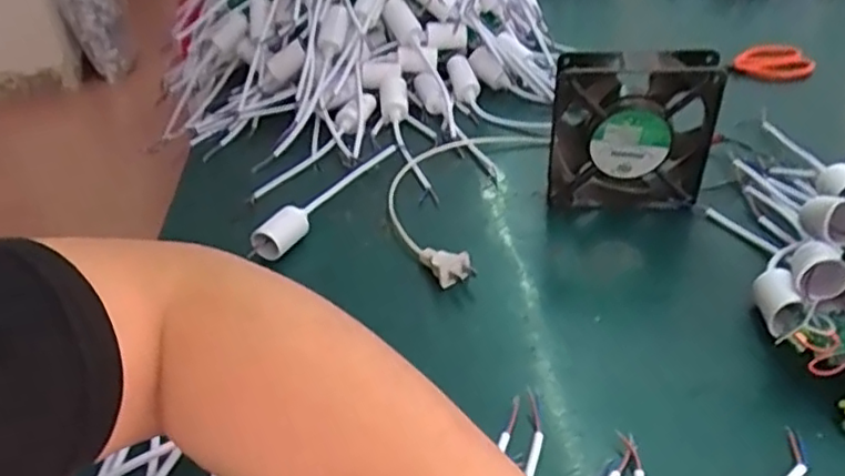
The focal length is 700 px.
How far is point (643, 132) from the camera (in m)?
0.54
